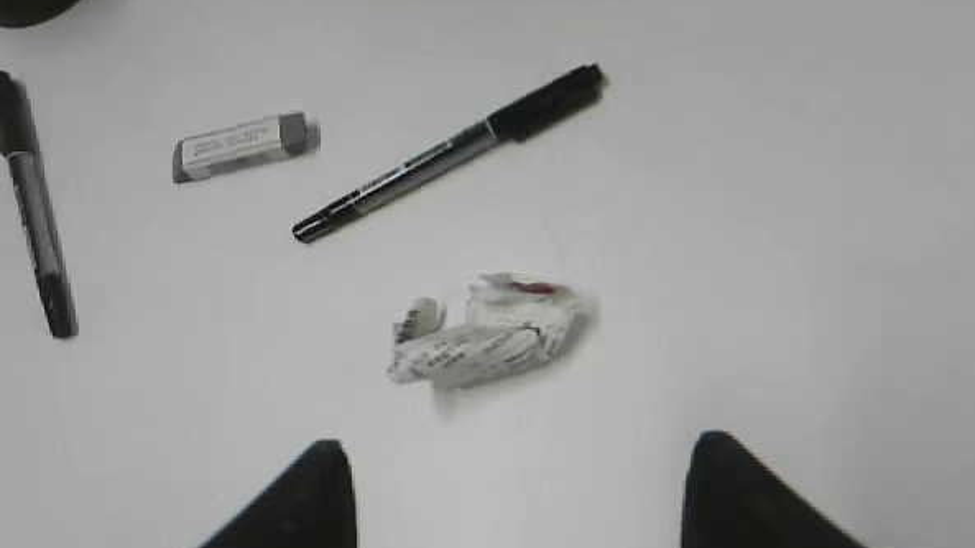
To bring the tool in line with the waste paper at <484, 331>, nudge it left.
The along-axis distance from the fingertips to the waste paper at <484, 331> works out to 159 mm.
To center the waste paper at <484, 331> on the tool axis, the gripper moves 10 mm left and 44 mm down.
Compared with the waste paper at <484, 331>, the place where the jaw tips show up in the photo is lower.
